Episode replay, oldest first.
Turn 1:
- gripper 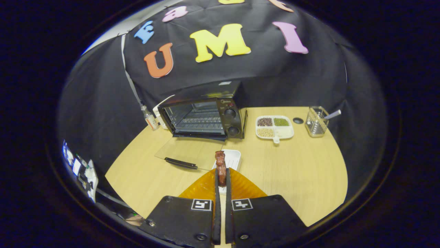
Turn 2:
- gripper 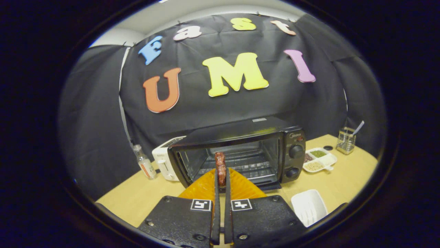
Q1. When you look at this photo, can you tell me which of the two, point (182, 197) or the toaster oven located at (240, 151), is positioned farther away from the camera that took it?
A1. the toaster oven located at (240, 151)

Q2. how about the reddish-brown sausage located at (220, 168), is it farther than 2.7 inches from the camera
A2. yes

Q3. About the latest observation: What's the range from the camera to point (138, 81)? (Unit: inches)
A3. 23.5 inches

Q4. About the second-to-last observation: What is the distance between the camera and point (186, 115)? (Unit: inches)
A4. 22.3 inches

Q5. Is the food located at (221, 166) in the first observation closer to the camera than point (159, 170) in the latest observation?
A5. yes

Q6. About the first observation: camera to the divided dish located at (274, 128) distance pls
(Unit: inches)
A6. 16.2 inches

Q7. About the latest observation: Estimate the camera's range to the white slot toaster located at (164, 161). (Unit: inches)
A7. 13.1 inches

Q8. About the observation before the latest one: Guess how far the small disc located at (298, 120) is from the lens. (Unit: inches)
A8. 17.2 inches

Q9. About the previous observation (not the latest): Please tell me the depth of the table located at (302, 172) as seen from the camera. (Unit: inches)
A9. 9.6 inches

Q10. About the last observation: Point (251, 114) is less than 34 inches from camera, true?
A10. yes

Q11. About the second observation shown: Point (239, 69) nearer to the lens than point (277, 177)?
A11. no

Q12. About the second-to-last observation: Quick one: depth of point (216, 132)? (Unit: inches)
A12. 17.2 inches

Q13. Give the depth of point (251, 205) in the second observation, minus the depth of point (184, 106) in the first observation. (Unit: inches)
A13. -19.2 inches

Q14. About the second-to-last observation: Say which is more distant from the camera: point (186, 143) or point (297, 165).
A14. point (186, 143)

